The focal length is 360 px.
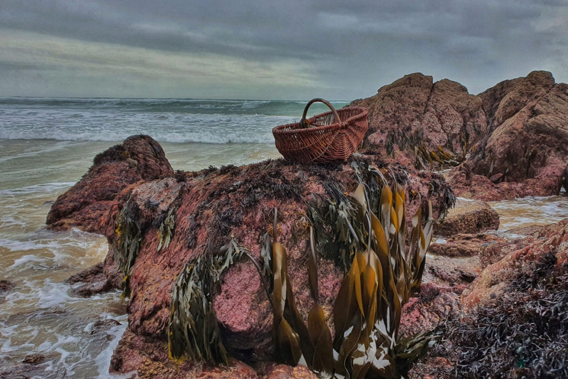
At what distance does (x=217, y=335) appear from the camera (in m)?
1.96

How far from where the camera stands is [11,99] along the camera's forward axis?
2269cm

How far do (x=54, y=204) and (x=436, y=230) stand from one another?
17.3 ft

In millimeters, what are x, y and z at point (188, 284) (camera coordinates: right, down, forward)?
(-539, 537, 2025)

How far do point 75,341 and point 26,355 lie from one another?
0.28 metres

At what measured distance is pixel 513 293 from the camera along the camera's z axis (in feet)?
5.44

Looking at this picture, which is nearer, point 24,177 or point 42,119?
point 24,177

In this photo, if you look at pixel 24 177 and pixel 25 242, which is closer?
pixel 25 242

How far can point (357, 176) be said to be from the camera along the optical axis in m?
2.62

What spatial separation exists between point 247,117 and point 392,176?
59.1 ft

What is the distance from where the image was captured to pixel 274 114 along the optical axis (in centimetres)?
2209

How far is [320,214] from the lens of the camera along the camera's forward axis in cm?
236

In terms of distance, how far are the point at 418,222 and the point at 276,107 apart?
23.5 metres

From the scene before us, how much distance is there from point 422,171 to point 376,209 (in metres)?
0.79

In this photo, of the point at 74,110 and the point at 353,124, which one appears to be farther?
the point at 74,110

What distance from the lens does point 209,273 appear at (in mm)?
2059

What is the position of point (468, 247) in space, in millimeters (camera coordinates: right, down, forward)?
(1777, 556, 3467)

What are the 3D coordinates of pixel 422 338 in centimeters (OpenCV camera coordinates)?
(79, 85, 205)

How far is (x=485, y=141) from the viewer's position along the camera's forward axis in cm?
707

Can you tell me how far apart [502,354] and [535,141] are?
6.07 metres

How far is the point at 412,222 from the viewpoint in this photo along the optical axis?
269 cm

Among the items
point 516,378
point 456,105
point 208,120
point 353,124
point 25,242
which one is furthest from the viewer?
point 208,120

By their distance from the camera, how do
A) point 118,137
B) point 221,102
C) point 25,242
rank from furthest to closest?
point 221,102, point 118,137, point 25,242
